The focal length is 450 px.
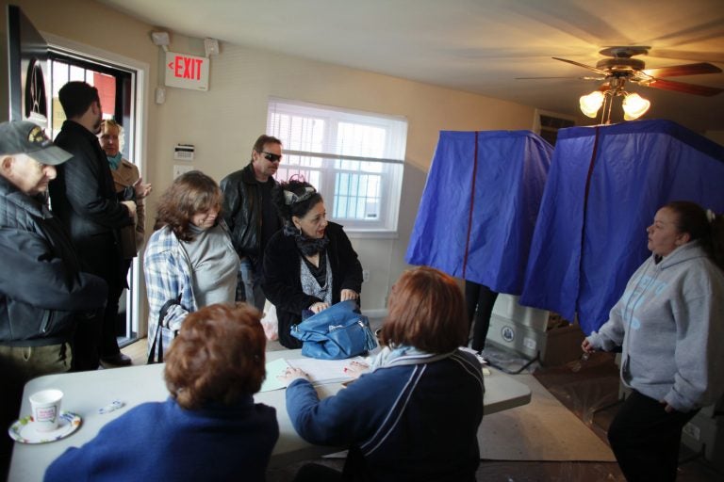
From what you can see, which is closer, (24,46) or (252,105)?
(24,46)

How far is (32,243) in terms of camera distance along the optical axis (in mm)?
1378

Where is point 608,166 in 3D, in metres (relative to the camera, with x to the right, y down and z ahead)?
(1.29, -0.39, 2.36)

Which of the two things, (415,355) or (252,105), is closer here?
(415,355)

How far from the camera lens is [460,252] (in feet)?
10.6

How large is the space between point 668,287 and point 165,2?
2835 mm

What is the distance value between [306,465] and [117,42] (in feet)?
8.96

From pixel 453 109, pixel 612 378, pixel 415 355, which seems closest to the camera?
pixel 415 355

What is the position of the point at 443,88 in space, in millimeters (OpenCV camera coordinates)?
(786, -1476, 4352)

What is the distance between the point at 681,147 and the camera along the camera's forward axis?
2148mm

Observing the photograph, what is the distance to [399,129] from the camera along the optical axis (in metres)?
4.28

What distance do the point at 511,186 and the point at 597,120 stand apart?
321 centimetres

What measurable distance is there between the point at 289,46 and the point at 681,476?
352 centimetres

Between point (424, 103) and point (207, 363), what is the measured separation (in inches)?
152

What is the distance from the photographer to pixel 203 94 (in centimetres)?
328

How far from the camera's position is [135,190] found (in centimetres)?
263

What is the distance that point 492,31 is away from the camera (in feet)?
8.38

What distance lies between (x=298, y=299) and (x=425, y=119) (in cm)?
286

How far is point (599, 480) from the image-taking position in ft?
7.32

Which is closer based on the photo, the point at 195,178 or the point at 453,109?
the point at 195,178

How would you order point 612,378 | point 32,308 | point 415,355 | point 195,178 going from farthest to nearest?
point 612,378, point 195,178, point 32,308, point 415,355

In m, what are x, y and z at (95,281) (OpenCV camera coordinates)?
(-0.91, 0.14, 1.55)

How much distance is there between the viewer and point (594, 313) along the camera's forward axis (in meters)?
2.41
